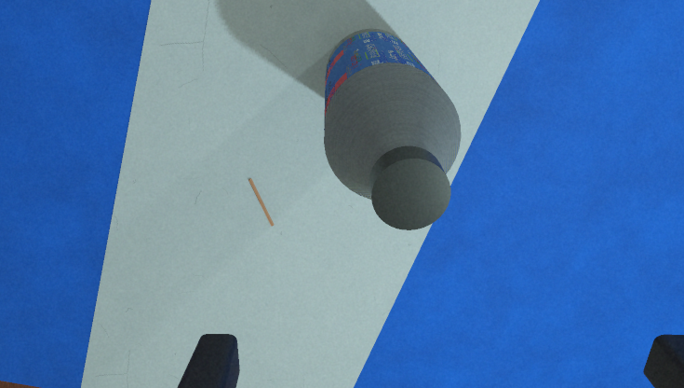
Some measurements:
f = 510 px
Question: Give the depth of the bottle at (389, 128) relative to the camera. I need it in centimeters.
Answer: 21.0 centimeters or so.

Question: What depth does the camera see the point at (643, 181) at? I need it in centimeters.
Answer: Estimated at 41.6 centimeters.

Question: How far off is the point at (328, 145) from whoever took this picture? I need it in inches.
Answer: That's 9.5 inches.

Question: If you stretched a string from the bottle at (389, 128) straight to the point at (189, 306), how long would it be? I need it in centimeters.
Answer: I'd say 32.0 centimeters.

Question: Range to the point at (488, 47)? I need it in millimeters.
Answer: It's roughly 365 millimeters from the lens.

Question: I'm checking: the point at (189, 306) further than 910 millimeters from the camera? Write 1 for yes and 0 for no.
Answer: 0

